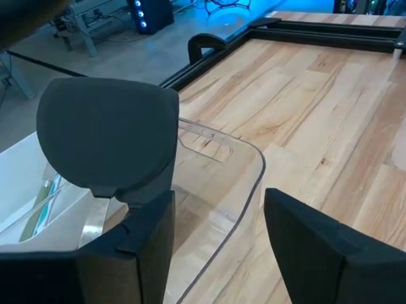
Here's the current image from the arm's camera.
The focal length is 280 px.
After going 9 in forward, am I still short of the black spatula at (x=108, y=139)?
No.
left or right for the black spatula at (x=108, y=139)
Left.
